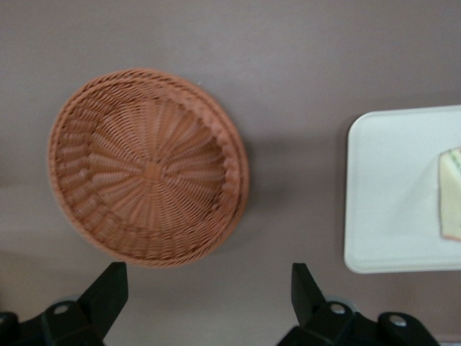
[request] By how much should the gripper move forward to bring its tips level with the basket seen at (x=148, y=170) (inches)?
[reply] About 11 inches along the axis.
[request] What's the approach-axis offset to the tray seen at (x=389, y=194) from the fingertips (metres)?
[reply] Estimated 0.27 metres.
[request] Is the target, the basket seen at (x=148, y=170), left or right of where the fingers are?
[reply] I'd say left.
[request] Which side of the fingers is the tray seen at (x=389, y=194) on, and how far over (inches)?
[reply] Around 10 inches to the right.
